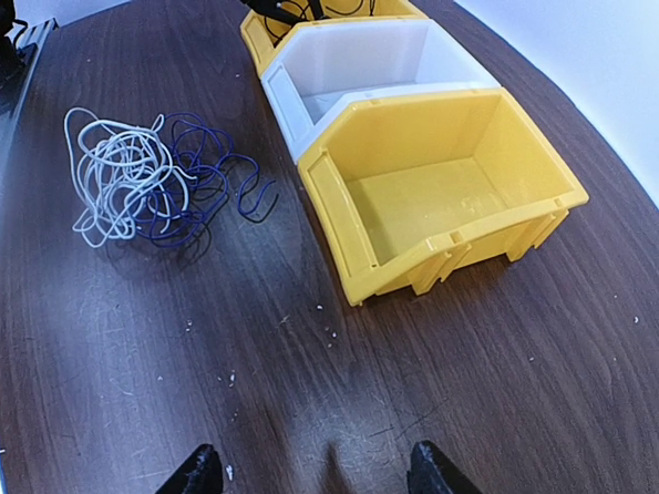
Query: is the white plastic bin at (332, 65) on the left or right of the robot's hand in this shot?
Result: Right.
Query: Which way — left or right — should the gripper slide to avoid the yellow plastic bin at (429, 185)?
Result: Left.
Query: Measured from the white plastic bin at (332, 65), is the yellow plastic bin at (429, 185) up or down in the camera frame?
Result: Down.
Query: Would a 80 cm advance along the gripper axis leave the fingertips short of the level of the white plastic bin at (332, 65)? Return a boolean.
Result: False
